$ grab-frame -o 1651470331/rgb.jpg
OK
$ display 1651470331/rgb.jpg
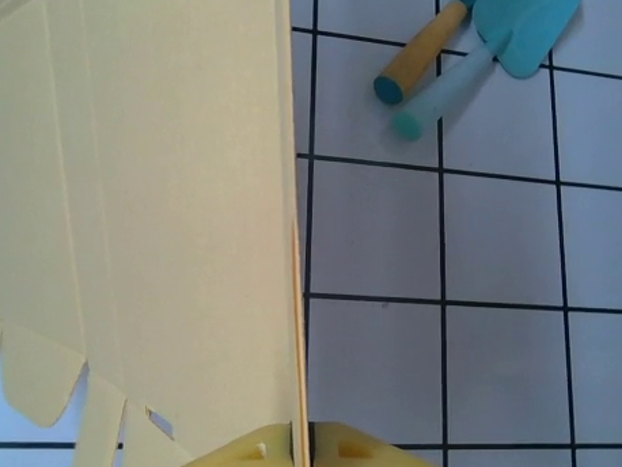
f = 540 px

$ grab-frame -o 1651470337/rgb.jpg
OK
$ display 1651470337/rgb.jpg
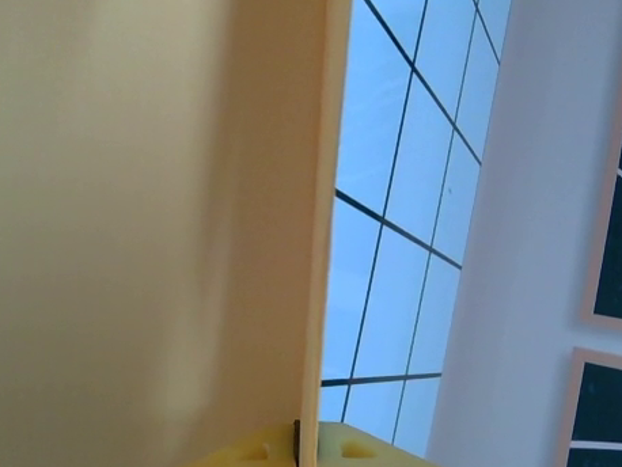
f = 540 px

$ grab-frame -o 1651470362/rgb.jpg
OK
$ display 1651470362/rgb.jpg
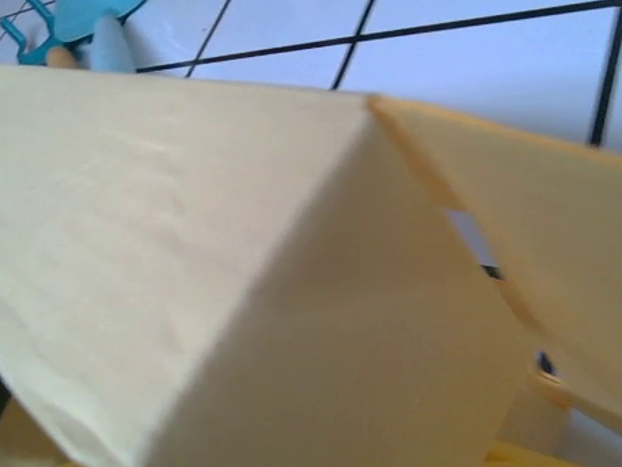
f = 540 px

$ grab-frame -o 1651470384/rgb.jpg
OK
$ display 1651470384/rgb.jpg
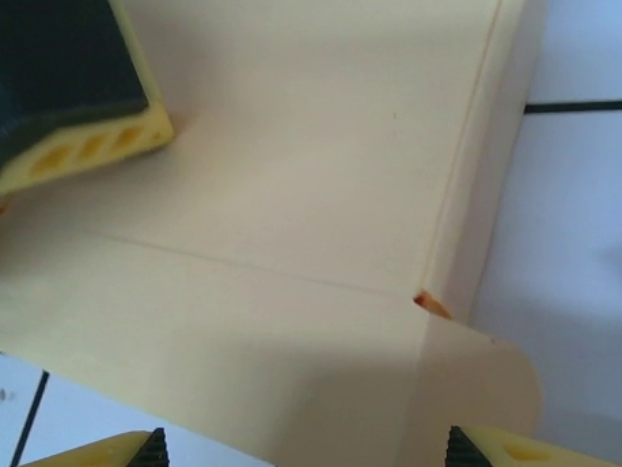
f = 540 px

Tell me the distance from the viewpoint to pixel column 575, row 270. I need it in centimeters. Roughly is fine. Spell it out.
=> fourteen centimetres
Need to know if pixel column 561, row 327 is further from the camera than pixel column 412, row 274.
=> yes
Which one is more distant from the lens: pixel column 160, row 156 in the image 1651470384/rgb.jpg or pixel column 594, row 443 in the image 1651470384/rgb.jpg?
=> pixel column 160, row 156 in the image 1651470384/rgb.jpg
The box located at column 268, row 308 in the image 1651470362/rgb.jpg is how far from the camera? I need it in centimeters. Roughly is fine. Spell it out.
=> five centimetres
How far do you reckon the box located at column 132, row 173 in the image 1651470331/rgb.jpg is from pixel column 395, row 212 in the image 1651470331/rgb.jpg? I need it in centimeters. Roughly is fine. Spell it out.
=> twenty-seven centimetres
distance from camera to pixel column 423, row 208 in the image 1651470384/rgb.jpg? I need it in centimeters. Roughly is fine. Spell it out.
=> eleven centimetres
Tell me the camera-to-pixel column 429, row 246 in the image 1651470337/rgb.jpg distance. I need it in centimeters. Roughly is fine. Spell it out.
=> forty-two centimetres
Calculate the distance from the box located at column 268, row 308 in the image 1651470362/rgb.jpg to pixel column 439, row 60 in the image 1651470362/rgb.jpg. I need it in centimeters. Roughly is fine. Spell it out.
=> eighteen centimetres
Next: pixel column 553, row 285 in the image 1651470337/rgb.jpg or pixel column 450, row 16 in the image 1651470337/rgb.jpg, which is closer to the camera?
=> pixel column 450, row 16 in the image 1651470337/rgb.jpg
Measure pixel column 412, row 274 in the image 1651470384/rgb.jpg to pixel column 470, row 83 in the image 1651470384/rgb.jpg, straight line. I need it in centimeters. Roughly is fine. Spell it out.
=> five centimetres
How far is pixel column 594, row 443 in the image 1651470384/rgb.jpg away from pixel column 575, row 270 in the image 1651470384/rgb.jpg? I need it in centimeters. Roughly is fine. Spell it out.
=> four centimetres
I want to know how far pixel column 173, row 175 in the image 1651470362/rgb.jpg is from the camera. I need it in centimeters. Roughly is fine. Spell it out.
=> six centimetres
